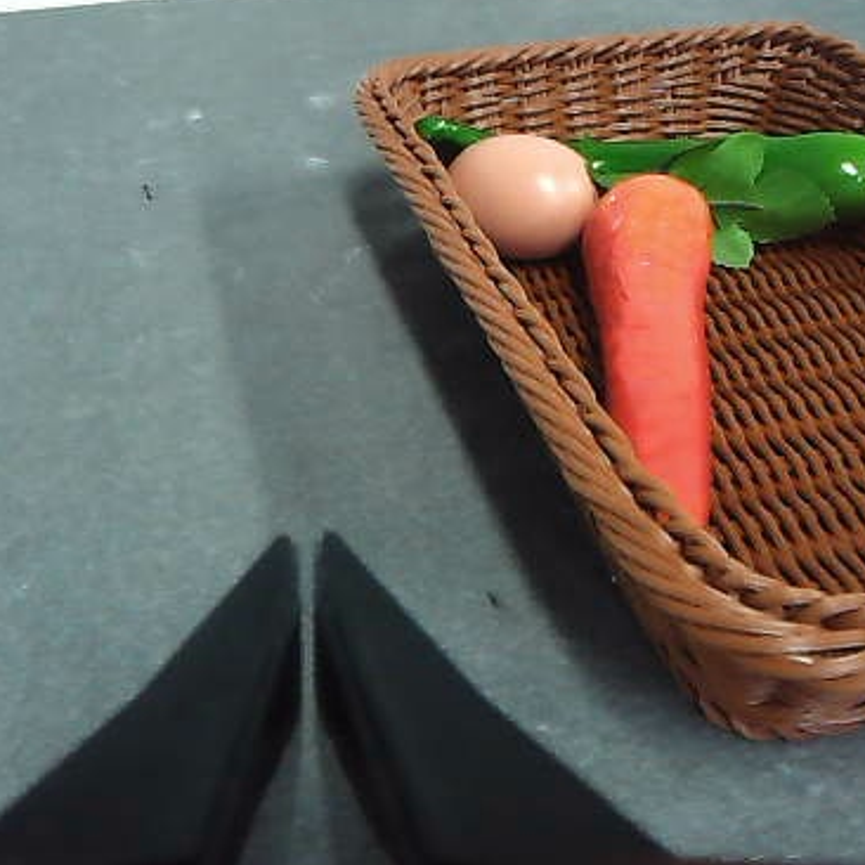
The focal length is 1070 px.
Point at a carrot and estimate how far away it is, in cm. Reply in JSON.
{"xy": [651, 228], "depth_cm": 33.4}
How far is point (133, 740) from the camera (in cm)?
7.9
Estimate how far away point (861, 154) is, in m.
0.37
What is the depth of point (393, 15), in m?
0.70
